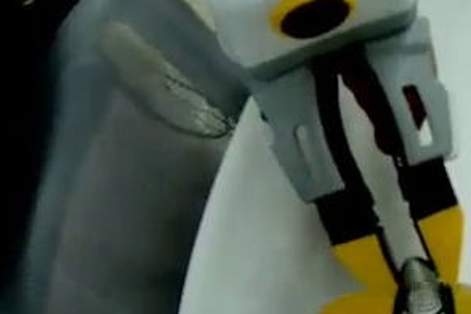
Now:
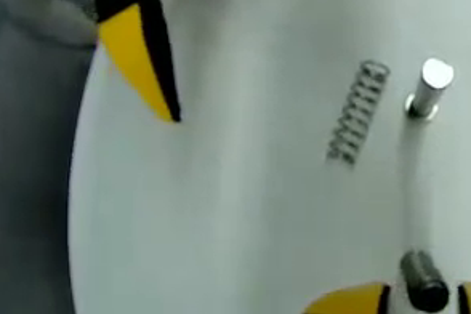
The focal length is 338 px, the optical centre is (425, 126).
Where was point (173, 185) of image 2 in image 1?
[337, 287]
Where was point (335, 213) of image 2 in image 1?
out of view
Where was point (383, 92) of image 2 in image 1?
out of view
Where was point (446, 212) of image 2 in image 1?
out of view
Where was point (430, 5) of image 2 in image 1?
out of view
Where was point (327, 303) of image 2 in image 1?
on the gripper
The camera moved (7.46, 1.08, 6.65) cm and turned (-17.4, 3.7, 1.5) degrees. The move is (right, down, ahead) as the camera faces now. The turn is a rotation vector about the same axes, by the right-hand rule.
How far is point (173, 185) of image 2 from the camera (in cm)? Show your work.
Match in image 1: (337, 287)
Lens distortion: too large to triangulate
Depth by eye ~ 15.3 cm
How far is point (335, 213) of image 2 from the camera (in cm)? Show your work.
Match in image 1: out of view, so can't triangulate
Depth by eye ~ 16.4 cm
